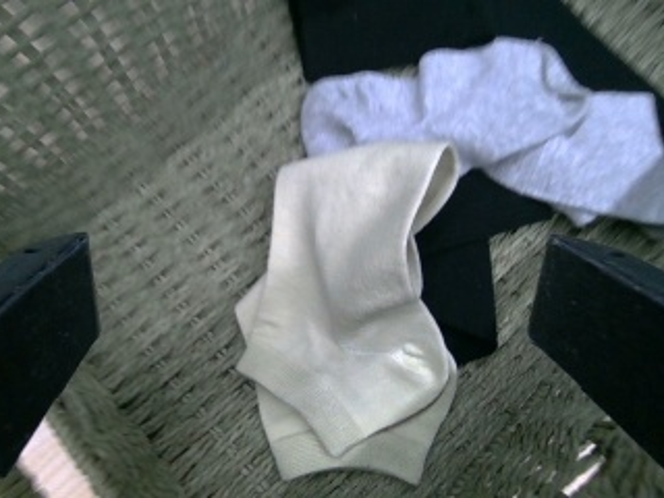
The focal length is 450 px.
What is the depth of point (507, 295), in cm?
22.7
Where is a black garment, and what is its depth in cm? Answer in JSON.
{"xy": [360, 36], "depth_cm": 25.4}
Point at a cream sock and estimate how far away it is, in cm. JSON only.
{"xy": [345, 355], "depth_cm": 19.6}
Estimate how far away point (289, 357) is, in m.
0.205
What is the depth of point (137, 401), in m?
0.219
